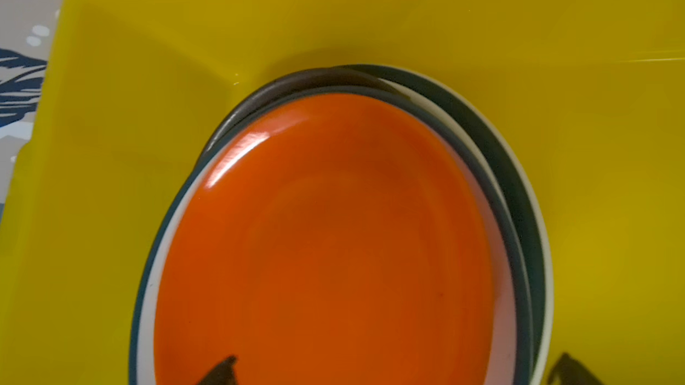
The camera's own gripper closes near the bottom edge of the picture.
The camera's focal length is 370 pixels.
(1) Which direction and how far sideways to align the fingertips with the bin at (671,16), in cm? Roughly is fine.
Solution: 10 cm to the right
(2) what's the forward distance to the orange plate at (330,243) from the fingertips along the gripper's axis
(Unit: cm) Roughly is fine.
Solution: 6 cm
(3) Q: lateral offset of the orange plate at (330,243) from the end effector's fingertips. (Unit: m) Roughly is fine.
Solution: 0.03 m to the left
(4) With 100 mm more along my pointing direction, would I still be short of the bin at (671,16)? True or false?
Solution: False
